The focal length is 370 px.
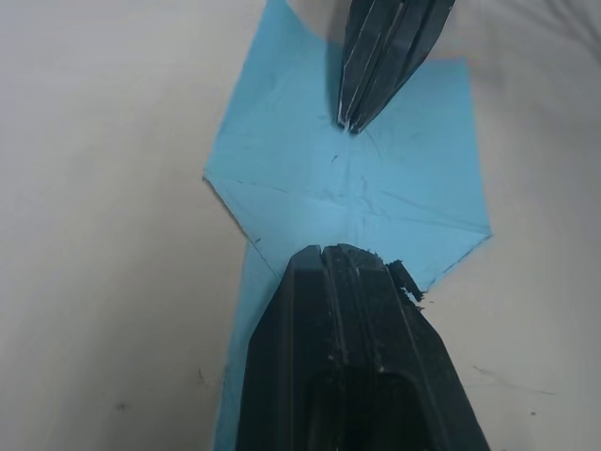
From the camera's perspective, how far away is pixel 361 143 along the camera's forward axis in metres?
0.119

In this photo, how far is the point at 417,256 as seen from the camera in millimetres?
104

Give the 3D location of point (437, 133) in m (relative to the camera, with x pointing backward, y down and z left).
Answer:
(-0.131, -0.032, -0.048)

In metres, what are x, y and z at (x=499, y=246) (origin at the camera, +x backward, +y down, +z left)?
(-0.116, 0.007, -0.062)

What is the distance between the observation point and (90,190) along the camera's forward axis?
3.93 inches

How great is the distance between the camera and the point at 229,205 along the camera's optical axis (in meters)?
0.101

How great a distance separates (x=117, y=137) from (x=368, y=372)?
0.316 ft

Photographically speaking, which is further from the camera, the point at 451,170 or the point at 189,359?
the point at 451,170

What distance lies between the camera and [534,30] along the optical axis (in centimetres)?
19.3

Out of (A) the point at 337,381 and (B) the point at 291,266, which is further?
(B) the point at 291,266

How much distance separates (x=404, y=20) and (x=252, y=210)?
0.244 ft

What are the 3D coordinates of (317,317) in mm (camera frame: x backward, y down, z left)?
(-62, 15, -3)

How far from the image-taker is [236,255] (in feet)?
0.315

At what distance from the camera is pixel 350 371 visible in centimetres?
5.6

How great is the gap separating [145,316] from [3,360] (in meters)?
0.030

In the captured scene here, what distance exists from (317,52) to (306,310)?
0.349 ft

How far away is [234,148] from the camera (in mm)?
110

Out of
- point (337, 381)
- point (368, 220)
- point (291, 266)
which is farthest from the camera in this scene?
point (368, 220)

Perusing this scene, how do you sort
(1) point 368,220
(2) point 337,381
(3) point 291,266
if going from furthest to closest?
(1) point 368,220, (3) point 291,266, (2) point 337,381

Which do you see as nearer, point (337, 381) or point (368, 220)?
point (337, 381)

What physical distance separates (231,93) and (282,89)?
1.7cm

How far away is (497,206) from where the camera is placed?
0.123 meters
